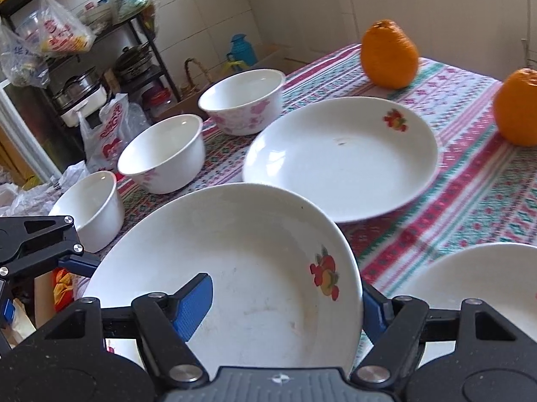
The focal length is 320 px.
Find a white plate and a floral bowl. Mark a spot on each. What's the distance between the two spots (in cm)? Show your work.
White plate: pixel (358, 157), depth ≈ 31.5 cm
Floral bowl: pixel (240, 92), depth ≈ 42.0 cm
Offset across the image ≈ 17.4 cm
Depth offset = 42.0 − 31.5 = 10.5 cm
Straight-line distance = √(offset across the image² + depth offset²) = √(17.4² + 10.5²) = 20.3 cm
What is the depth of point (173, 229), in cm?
19.6
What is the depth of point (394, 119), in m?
0.310
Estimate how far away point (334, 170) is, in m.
0.311
